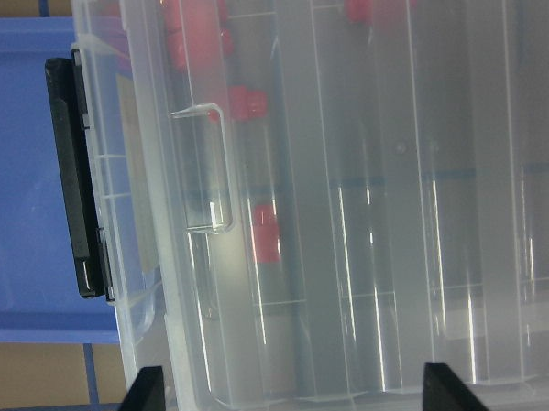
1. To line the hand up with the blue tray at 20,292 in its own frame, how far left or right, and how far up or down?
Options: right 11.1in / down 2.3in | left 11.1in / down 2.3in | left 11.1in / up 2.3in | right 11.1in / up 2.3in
left 11.1in / down 2.3in
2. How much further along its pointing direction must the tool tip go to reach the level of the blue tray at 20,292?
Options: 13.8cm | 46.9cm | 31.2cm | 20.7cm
31.2cm
